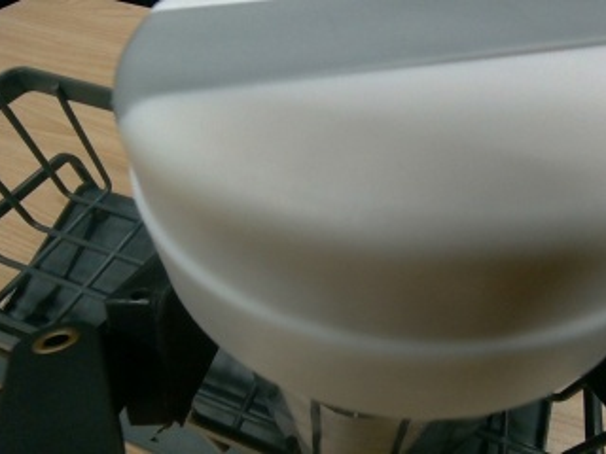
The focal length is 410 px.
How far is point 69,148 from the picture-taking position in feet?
0.992

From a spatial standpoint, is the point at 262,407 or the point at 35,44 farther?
the point at 35,44

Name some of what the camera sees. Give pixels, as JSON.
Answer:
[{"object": "grey lid", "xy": [423, 190]}, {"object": "dark wire basket", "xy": [42, 235]}]

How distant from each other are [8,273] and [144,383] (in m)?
0.205

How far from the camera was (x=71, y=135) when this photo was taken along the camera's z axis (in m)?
0.313

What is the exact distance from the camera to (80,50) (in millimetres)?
406

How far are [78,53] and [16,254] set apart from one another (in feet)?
0.798

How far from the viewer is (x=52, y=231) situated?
0.198m

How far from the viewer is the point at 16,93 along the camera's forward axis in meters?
0.180

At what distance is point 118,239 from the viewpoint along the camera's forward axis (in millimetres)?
203

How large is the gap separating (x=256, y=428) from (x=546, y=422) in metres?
0.112

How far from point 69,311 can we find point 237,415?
91 mm

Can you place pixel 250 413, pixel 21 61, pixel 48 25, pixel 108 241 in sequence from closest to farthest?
1. pixel 250 413
2. pixel 108 241
3. pixel 21 61
4. pixel 48 25

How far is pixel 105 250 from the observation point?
0.198 metres

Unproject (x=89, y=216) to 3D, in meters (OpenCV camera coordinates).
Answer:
(-0.101, -0.005, 0.207)

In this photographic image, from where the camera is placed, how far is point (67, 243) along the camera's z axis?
0.202m

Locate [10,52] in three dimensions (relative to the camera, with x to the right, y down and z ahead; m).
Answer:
(-0.272, -0.164, 0.409)
